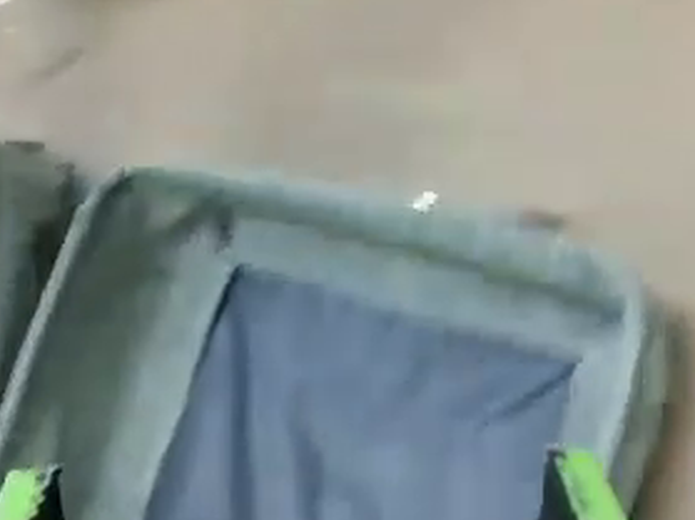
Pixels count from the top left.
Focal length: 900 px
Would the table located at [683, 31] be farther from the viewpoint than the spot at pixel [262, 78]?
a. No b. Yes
a.
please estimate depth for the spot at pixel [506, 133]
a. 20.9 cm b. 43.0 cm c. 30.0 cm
b.
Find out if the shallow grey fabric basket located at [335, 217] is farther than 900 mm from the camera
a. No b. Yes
a.
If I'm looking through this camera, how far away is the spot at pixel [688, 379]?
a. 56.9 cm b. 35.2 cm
b.
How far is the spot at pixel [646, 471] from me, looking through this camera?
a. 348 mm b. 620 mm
a.
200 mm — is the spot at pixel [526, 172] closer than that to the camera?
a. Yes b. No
b.
